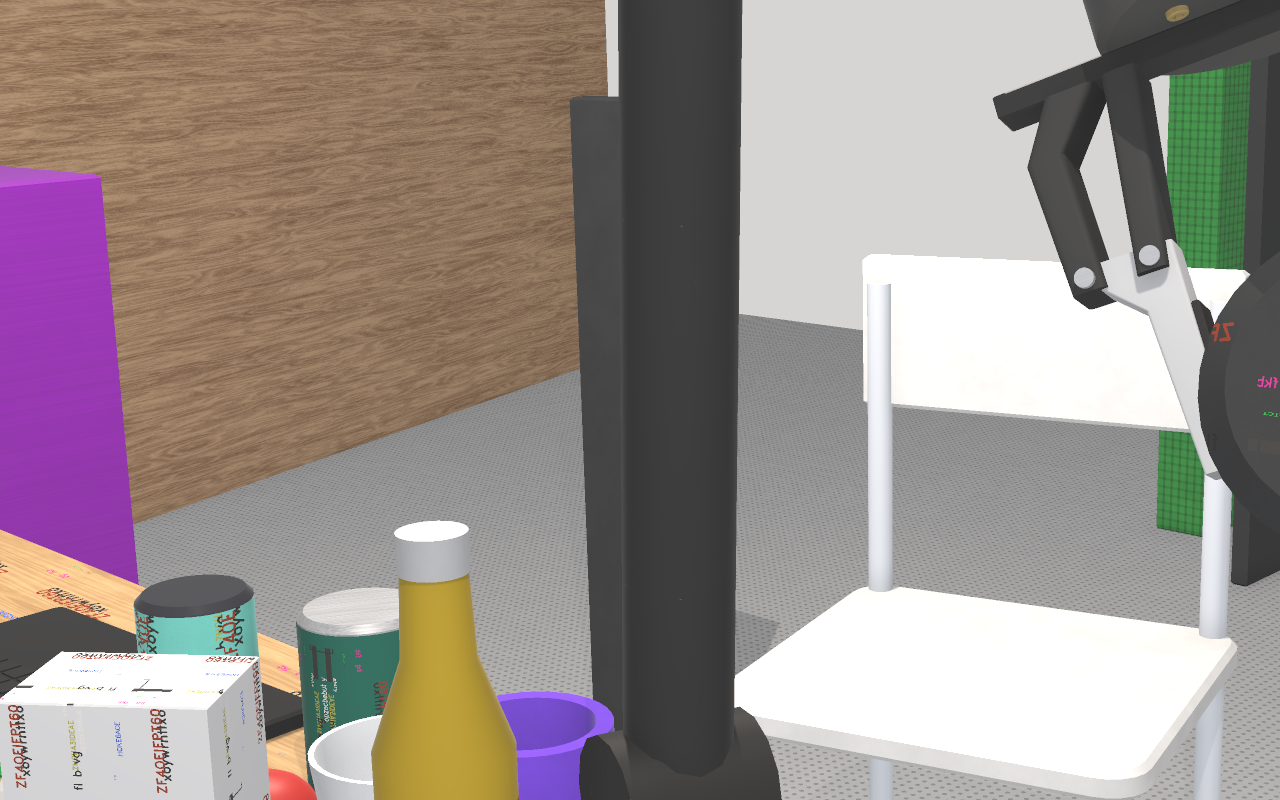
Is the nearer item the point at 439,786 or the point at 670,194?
the point at 670,194

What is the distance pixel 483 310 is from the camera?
5.37 metres

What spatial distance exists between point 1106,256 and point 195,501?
4.15m

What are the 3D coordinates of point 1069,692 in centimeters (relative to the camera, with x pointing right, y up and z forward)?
(42.3, -28.8, 180.8)

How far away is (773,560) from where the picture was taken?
3800mm

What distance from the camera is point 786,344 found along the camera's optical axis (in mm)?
6161

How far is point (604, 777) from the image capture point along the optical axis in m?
0.76

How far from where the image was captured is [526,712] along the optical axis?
3.474 feet

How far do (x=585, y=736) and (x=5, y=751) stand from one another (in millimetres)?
333

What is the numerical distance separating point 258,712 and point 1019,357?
1343 millimetres

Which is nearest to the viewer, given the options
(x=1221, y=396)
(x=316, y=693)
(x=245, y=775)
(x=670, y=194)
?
(x=1221, y=396)

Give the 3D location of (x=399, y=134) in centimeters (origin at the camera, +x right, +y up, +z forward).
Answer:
(-65.0, 71.7, 496.3)

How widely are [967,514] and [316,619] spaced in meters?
3.21

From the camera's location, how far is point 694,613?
0.72 m

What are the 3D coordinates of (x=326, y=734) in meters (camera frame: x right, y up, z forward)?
(-0.154, -0.164, 0.901)

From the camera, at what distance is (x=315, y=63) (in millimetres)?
4643

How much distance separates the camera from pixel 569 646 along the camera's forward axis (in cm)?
333.0

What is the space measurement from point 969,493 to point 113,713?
3643 millimetres

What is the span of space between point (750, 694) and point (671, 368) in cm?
117.7

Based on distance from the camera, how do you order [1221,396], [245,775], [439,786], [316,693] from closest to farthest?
1. [1221,396]
2. [439,786]
3. [245,775]
4. [316,693]

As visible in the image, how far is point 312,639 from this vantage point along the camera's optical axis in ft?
3.31

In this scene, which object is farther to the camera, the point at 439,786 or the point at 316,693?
the point at 316,693

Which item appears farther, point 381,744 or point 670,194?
point 381,744
